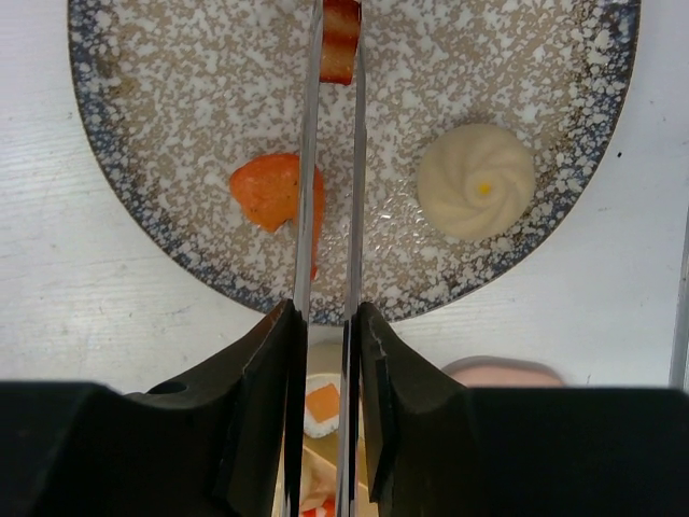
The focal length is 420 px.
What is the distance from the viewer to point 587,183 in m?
0.219

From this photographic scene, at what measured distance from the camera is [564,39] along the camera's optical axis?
209mm

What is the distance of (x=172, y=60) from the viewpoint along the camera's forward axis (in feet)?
0.708

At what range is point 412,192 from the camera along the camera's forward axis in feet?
0.771

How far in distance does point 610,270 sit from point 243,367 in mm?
250

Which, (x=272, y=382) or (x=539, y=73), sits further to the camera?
(x=539, y=73)

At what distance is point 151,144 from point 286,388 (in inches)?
6.68

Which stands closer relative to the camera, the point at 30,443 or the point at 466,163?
the point at 30,443

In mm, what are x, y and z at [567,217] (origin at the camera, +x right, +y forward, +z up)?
(131, 246, 28)

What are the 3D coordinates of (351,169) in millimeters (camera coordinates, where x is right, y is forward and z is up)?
(4, 231, 52)

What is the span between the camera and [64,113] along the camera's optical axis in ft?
0.764

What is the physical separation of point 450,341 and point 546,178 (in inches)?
4.50

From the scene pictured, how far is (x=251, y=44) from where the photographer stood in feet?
0.700

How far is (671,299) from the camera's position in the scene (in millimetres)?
262

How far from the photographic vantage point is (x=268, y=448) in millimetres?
94

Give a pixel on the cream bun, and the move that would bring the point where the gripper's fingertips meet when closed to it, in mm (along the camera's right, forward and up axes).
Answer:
(475, 180), offset (69, 51, 57)

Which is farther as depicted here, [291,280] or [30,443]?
[291,280]

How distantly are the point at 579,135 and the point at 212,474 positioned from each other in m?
0.233
